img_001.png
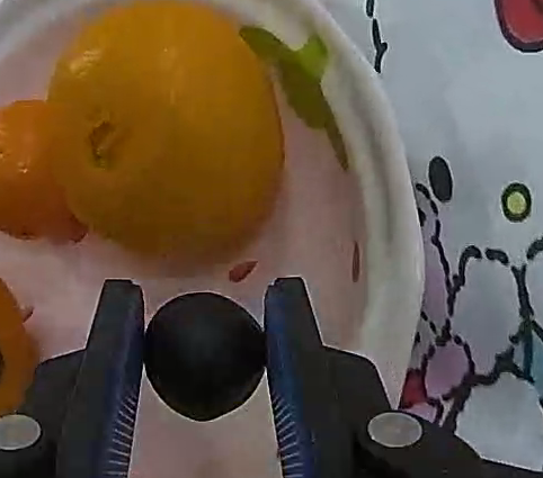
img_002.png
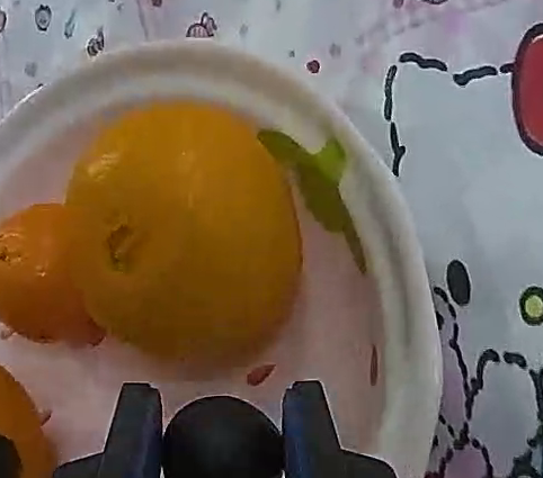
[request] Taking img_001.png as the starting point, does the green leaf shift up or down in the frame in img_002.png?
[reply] down
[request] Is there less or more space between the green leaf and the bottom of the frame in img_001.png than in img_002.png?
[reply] more
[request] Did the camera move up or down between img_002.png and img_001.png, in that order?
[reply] down
